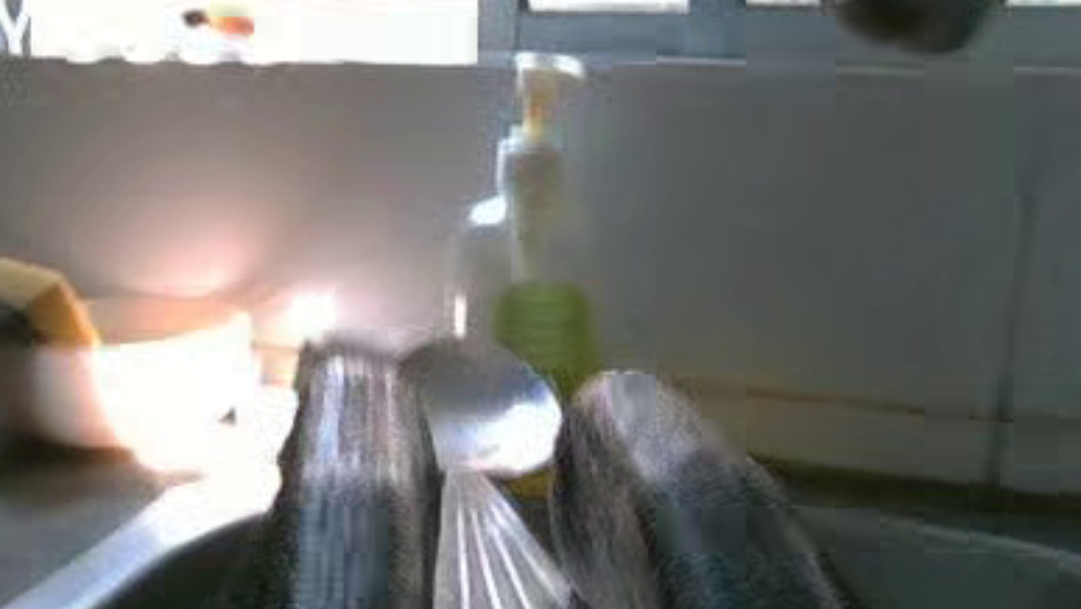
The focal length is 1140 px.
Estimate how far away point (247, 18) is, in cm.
71.8
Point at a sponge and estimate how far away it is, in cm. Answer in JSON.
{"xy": [26, 303], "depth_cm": 51.0}
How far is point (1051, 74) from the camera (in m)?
0.488
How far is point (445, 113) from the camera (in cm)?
57.1
